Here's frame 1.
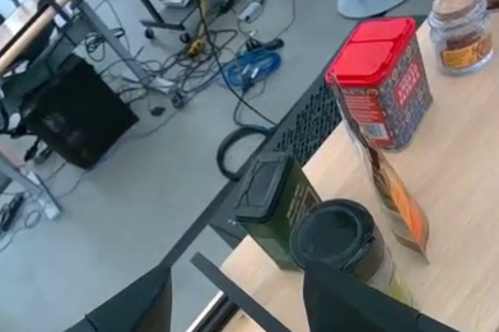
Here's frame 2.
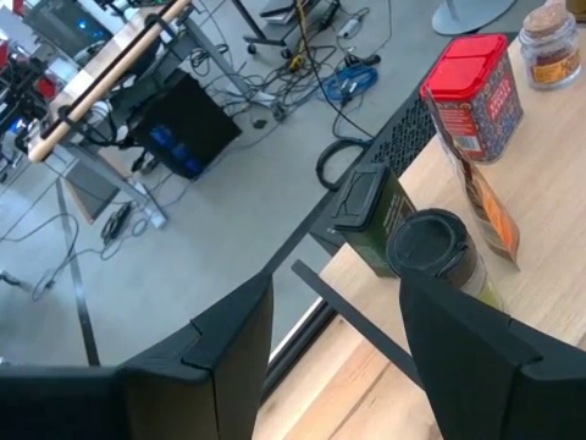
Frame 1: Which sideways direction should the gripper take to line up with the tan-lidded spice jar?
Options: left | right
right

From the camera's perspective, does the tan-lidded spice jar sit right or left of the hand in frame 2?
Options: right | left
right

